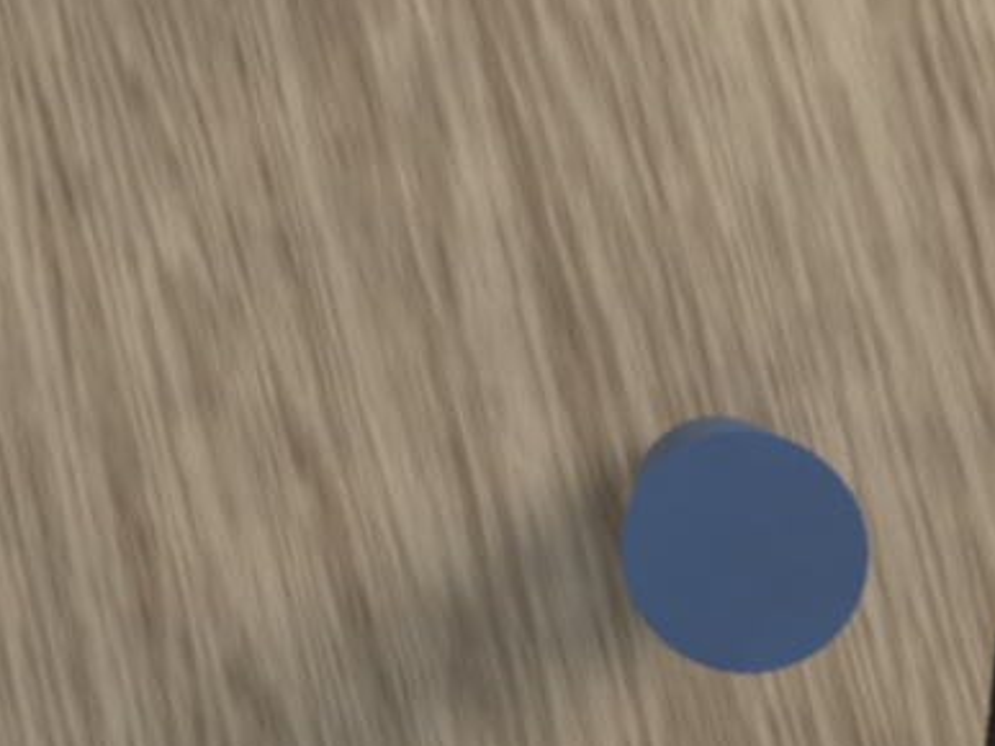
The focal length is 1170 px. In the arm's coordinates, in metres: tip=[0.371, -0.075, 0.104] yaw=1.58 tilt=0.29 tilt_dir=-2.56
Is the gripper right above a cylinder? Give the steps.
Cylinder: pixel (741, 546)
Where the gripper would land: (568, 500)
Gap right in the picture ~ 0.035 m
Gap up in the picture ~ 0.002 m
Picture right, in the arm's axes = (cos(yaw), sin(yaw)) = (cos(1.58), sin(1.58)) = (-0.009, 1.000)
Picture up, in the arm's axes = (-sin(yaw), cos(yaw)) = (-1.000, -0.009)
Move = gap right * picture right + gap up * picture up = 0.035 * (-0.009, 1.000) + 0.002 * (-1.000, -0.009) = (-0.002, 0.035) m
New position = tip + move = (0.371, -0.075) + (-0.002, 0.035) = (0.369, -0.040) m
Distance to move = sqrt((-0.002)**2 + 0.035**2) = 0.035 m
Lined up (within 0.02 m)? 0.035 >= 0.02, so no
